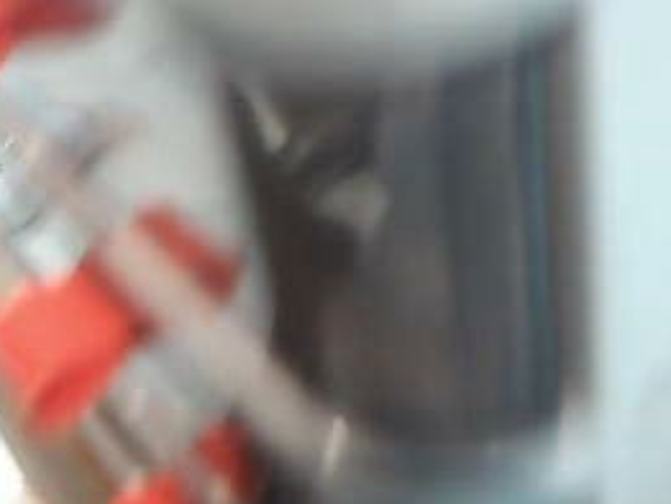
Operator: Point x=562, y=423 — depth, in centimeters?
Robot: 9.6 centimeters
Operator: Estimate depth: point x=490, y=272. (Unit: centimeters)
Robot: 8.3 centimeters
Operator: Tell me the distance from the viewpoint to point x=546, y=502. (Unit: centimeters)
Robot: 10.0 centimeters
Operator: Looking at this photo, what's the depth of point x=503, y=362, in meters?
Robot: 0.089 meters
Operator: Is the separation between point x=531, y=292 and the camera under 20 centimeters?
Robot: yes
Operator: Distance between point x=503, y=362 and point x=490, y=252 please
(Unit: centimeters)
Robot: 1.1 centimeters
